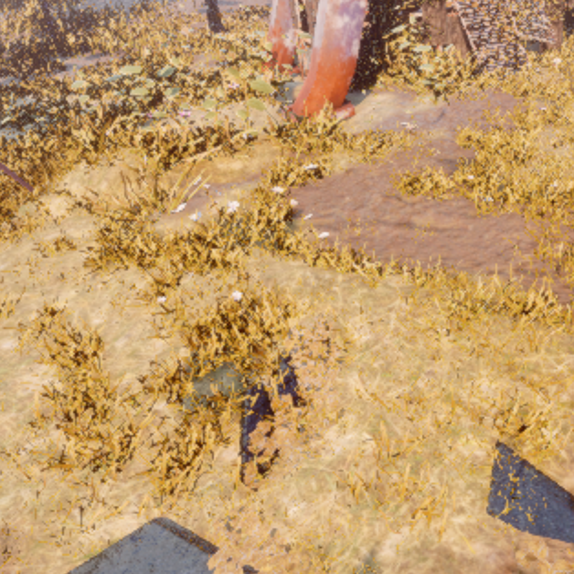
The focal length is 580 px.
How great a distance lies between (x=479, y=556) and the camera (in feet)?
17.0

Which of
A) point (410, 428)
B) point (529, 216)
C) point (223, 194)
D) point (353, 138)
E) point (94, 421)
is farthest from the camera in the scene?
point (353, 138)

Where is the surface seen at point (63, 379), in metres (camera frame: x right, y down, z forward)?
(-3.29, 1.36, 9.25)

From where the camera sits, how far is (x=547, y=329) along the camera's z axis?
23.9 ft

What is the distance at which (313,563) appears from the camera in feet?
18.9

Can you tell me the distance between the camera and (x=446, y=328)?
736cm

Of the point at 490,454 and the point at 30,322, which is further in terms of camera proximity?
the point at 30,322

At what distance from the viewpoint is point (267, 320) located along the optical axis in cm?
815

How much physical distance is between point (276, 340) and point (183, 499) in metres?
2.37

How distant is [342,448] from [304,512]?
780mm

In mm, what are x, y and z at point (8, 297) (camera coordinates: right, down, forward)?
(-5270, 162, 11923)

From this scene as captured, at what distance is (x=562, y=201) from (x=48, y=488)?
9.00m

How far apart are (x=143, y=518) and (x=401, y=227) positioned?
681cm

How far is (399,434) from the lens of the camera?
6549 millimetres

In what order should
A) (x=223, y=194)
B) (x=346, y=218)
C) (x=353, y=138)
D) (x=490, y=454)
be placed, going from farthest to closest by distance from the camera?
(x=353, y=138) > (x=223, y=194) > (x=346, y=218) > (x=490, y=454)

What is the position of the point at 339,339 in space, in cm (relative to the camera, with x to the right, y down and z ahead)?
(74, 69, 792)

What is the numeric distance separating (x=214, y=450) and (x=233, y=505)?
39.3 inches

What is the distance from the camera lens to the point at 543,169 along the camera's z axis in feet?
38.7

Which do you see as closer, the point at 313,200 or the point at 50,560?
the point at 50,560

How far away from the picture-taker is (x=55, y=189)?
51.8 ft

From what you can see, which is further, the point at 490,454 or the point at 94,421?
the point at 94,421

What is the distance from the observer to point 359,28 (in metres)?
18.0

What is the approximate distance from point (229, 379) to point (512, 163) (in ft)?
25.7
